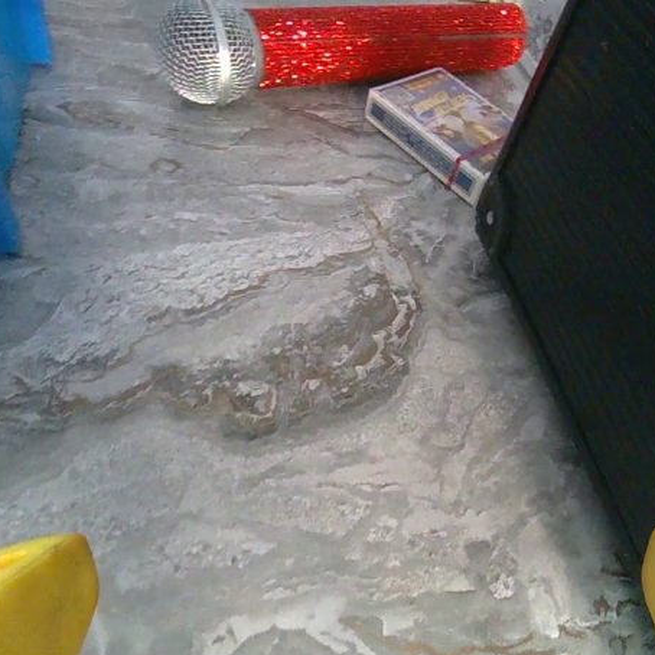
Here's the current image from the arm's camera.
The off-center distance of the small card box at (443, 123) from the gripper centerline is 4.2 cm right.
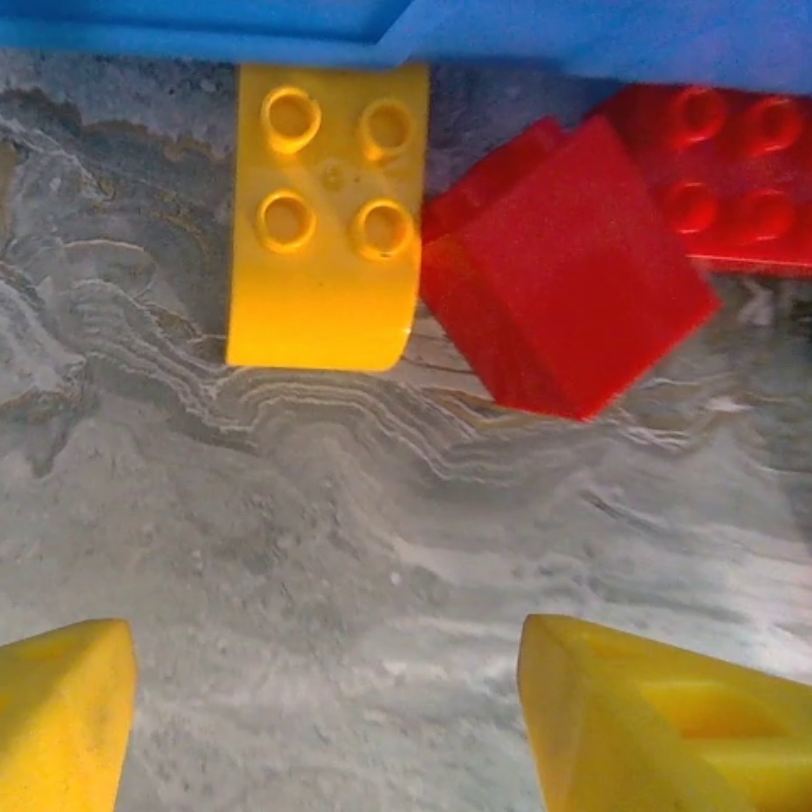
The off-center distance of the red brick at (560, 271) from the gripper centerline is 3.8 cm right.
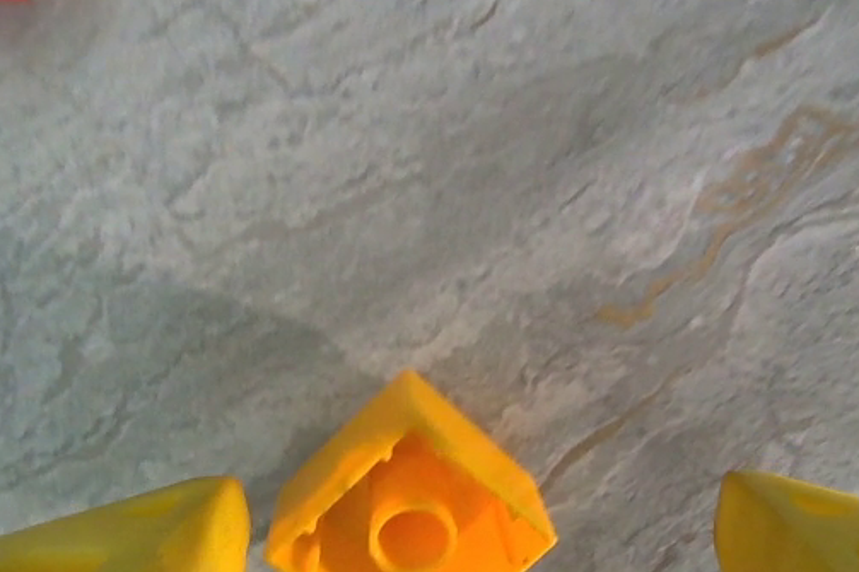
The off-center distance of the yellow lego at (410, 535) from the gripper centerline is 1.1 cm left.
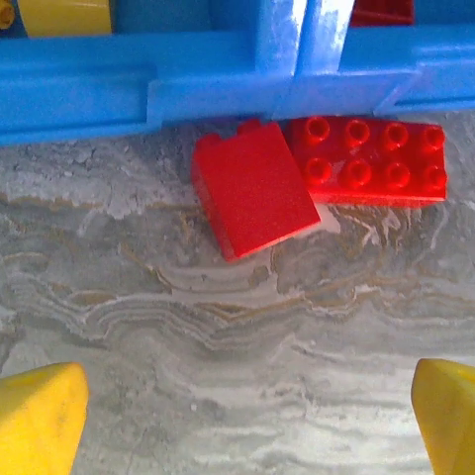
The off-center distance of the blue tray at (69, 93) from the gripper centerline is 5.0 cm left.
